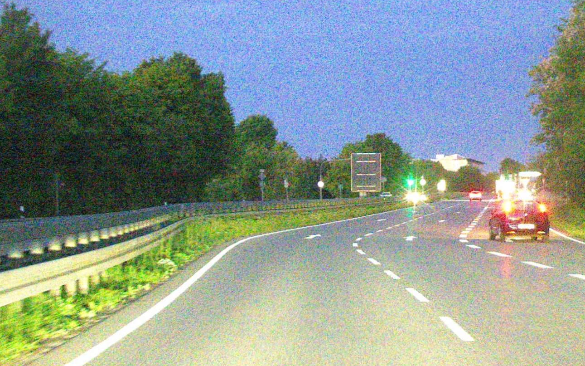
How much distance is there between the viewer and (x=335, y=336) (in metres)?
17.1

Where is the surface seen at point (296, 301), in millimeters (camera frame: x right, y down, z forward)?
(53, 1706, 22530)

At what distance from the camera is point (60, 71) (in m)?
78.5

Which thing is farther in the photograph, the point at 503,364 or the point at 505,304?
the point at 505,304

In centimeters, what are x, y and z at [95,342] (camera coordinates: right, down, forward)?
(-199, 160, 1569)

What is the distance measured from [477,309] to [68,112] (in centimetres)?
5845

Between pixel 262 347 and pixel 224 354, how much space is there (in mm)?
763

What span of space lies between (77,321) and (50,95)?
2421 inches

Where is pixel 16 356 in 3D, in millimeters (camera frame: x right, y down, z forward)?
(-2408, 1505, 13585)

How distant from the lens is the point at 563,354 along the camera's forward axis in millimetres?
15561

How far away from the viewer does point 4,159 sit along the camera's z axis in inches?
2848

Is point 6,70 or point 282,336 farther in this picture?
point 6,70

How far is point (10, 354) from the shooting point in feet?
46.2

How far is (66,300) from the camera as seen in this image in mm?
19661

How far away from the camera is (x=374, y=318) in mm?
19765

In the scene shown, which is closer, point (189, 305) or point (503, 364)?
point (503, 364)

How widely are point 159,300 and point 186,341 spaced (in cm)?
622

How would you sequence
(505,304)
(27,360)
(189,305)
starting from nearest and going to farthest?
(27,360) < (189,305) < (505,304)

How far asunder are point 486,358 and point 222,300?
781 cm

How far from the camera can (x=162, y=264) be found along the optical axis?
3000 centimetres

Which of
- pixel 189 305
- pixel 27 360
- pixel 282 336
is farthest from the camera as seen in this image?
pixel 189 305

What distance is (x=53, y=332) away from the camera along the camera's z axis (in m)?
16.6

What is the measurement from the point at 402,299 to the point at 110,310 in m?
5.73
